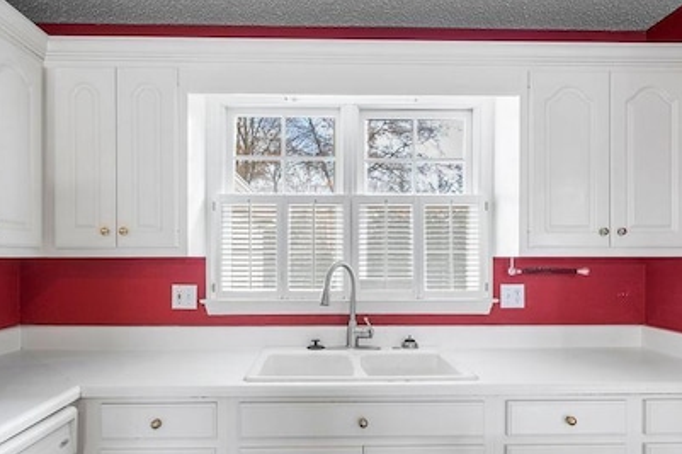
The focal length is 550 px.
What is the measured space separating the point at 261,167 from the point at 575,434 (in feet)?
5.30

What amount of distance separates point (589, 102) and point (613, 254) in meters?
0.59

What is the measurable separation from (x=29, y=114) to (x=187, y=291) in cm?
89

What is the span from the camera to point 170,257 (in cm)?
223

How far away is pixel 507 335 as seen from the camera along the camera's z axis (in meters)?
2.40

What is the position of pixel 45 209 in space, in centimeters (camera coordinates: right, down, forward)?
(-111, -6, 206)

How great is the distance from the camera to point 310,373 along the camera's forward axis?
228 centimetres

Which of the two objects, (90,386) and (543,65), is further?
(543,65)

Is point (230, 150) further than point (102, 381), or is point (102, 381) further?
point (230, 150)

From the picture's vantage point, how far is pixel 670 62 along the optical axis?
7.18 feet

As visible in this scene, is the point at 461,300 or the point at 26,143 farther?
the point at 461,300

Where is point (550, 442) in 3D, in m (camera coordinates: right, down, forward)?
(0.68, 0.70, 1.75)

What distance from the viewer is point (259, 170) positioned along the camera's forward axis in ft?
8.04

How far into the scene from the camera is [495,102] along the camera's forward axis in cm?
242

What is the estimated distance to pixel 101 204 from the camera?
207cm

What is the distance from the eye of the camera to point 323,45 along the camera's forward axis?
212 centimetres

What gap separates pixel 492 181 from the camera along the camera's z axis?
8.02 ft

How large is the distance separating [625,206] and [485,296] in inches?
25.6

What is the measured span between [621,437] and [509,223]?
2.91 ft

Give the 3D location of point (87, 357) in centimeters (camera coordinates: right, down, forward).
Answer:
(-101, 53, 215)

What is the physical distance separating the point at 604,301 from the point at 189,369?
1.80m
